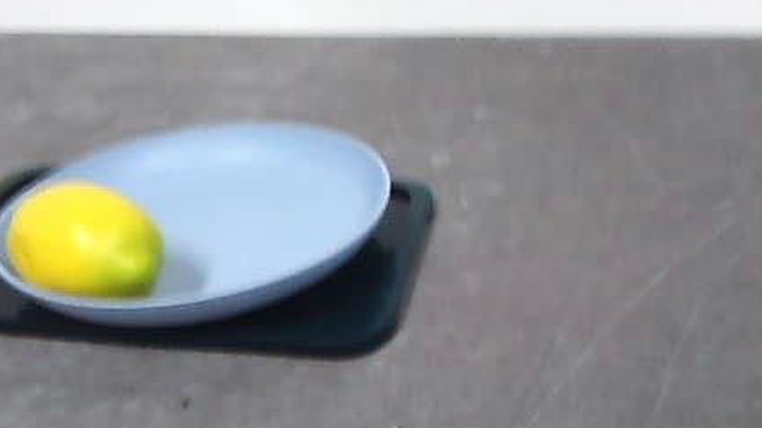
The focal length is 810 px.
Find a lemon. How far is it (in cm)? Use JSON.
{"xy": [81, 240], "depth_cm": 34.5}
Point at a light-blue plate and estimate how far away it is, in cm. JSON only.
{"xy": [261, 207], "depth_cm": 44.7}
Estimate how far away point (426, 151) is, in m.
0.530
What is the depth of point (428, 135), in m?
0.552
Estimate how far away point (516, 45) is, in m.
0.710
